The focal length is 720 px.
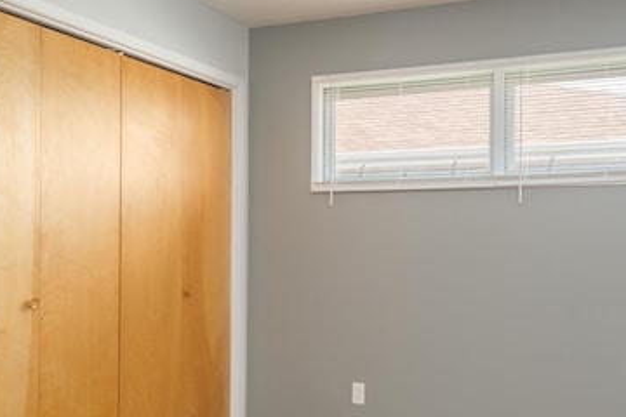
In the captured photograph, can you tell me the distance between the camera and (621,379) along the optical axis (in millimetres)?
3378

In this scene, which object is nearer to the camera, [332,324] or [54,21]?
[54,21]

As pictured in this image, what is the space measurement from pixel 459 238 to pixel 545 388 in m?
0.89

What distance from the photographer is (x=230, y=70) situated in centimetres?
430

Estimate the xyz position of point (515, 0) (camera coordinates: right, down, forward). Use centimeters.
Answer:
(105, -108, 377)

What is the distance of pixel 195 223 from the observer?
403cm

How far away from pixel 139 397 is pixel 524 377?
1946 millimetres

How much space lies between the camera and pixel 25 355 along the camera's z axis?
3.00 m

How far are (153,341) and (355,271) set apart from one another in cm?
116

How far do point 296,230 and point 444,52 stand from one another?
51.4 inches

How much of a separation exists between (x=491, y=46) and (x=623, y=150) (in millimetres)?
880

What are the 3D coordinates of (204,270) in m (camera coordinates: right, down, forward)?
(-0.60, 0.35, 4.09)

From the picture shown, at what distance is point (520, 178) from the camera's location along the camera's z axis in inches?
145

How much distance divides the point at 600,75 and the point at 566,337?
1.33 metres

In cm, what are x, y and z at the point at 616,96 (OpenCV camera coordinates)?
(151, -56, 354)

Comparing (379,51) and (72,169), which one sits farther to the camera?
(379,51)

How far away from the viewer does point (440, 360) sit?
3823 mm

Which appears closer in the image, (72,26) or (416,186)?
(72,26)

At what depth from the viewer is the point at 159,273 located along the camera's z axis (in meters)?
3.77

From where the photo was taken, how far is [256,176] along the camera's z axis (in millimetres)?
4416

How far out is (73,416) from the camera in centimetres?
323
